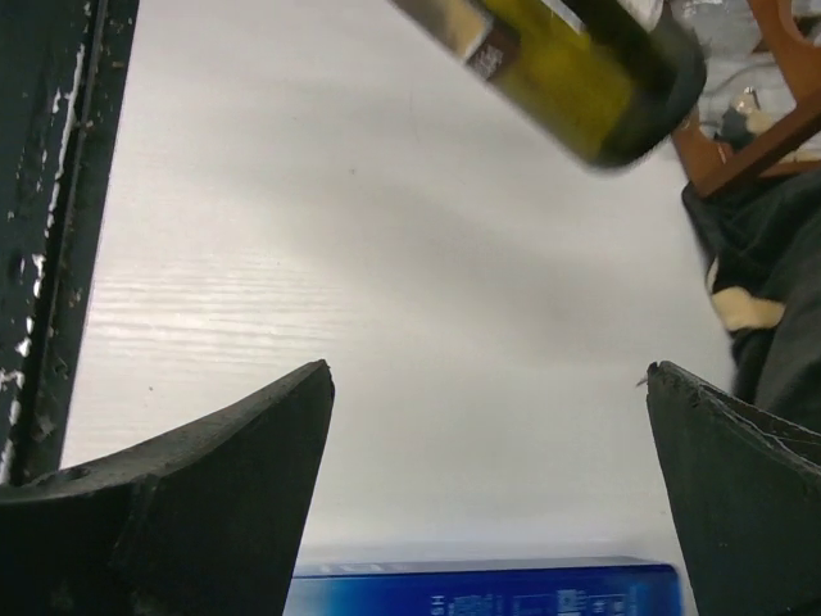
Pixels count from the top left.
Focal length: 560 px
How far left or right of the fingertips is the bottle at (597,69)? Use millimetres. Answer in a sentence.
Compared with the fingertips, the bottle at (597,69) sits off to the side by 44 mm to the right.
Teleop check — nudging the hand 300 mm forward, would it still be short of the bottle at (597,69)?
No
